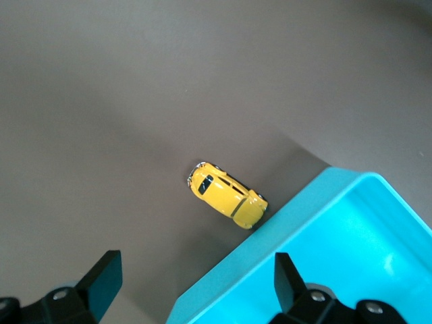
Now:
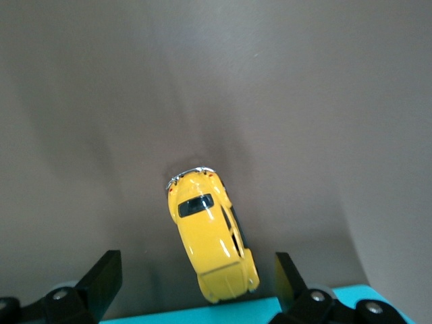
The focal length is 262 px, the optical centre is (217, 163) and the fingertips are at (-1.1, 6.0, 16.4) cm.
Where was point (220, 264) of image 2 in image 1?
[236, 204]
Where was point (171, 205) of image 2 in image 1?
[195, 192]
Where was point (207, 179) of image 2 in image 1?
[204, 168]
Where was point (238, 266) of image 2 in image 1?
[247, 200]
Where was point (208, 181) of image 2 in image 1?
[205, 169]
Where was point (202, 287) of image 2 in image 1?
[238, 223]
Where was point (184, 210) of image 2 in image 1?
[202, 190]
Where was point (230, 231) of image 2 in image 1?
[230, 186]
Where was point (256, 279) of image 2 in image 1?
[263, 202]
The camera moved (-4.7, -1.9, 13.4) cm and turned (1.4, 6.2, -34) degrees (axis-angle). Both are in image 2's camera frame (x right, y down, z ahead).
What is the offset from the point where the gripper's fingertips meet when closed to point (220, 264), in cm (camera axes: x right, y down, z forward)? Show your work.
Match in image 1: (236, 204)
Lens distortion: small
Without the rotation = (236, 204) rotated by (-1.4, -6.2, 34) degrees = (181, 206)
Parallax in y = 206 − 264 = -58 px
Pixels from centre = 206 − 163 = 43 px
Depth = (focal length × move down − pixels from centre × move ahead) / parallax = (262 × (-1.9) − 43 × 13.4) / (-58) = (-497.8 − 576.2) / (-58) = -1074 / (-58) = 18.5 cm
Right of the camera = (x − centre x) × depth / focal length = (220 − 217) × 18.5 / 262 = 0.2 cm
Down from the camera = (y − centre y) × depth / focal length = (264 − 163) × 18.5 / 262 = 7.1 cm
Offset = (right, down, depth) − fingertips = (0.2, 7.1, 18.5) − (-1.1, 6.0, 16.4) = (1.3, 1.1, 2.1) cm
Would the fingertips close on that exact spot? no
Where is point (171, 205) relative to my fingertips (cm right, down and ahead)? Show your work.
Match in image 1: (195, 192)
Lens distortion: small
Without the rotation = (195, 192) rotated by (-1.4, -6.2, 34) degrees = (153, 173)
Parallax in y = 173 − 205 = -32 px
Pixels from centre = 173 − 163 = 10 px
Depth = (focal length × move down − pixels from centre × move ahead) / parallax = (262 × (-1.9) − 10 × 13.4) / (-32) = (-497.8 − 134) / (-32) = -631.8 / (-32) = 19.7 cm
Right of the camera = (x − centre x) × depth / focal length = (171 − 217) × 19.7 / 262 = -3.5 cm
Down from the camera = (y − centre y) × depth / focal length = (205 − 163) × 19.7 / 262 = 3.2 cm
Offset = (right, down, depth) − fingertips = (-3.5, 3.2, 19.7) − (-1.1, 6.0, 16.4) = (-2.4, -2.8, 3.3) cm
Would the fingertips close on that exact spot? no
